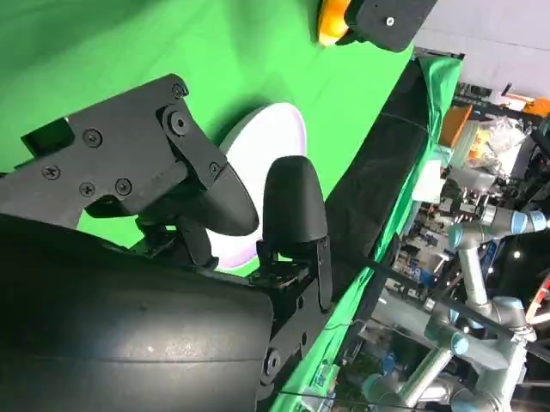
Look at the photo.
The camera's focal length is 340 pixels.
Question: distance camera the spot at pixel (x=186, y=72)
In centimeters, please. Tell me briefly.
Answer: The depth is 21 cm.

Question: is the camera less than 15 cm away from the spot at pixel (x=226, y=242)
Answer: No

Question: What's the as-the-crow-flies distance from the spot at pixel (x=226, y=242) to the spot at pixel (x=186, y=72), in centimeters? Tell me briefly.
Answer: Looks like 18 cm.

